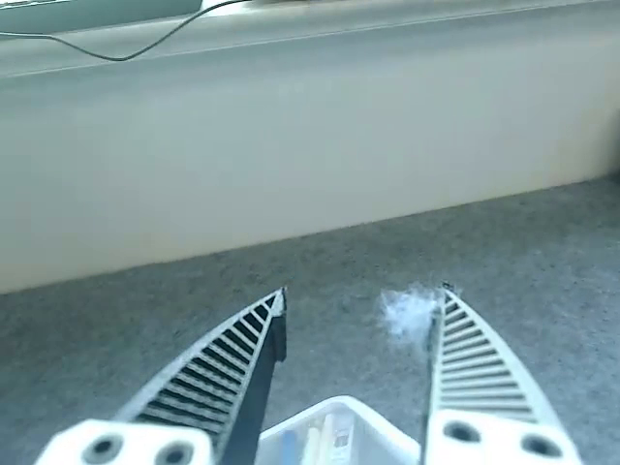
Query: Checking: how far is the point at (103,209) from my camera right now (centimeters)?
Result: 47.1
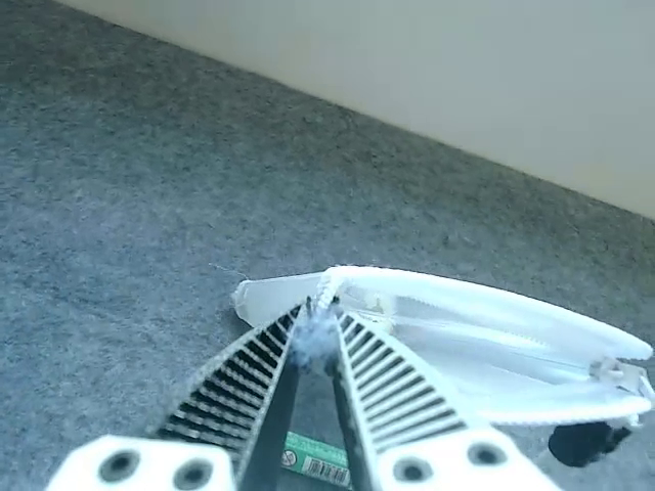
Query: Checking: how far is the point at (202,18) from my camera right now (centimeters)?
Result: 43.6
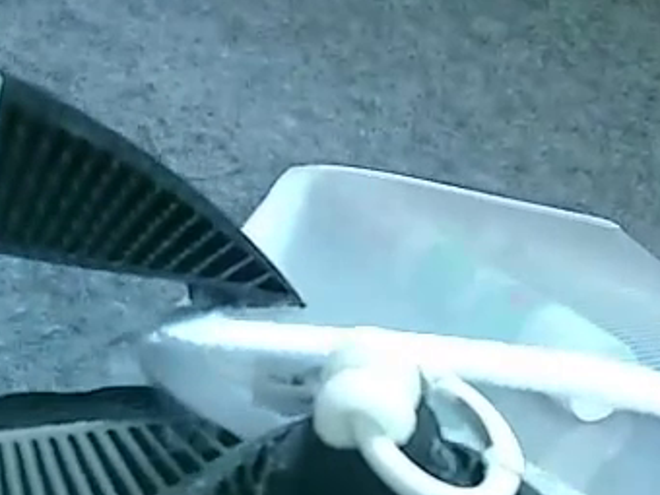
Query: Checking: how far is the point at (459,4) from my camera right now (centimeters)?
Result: 37.1
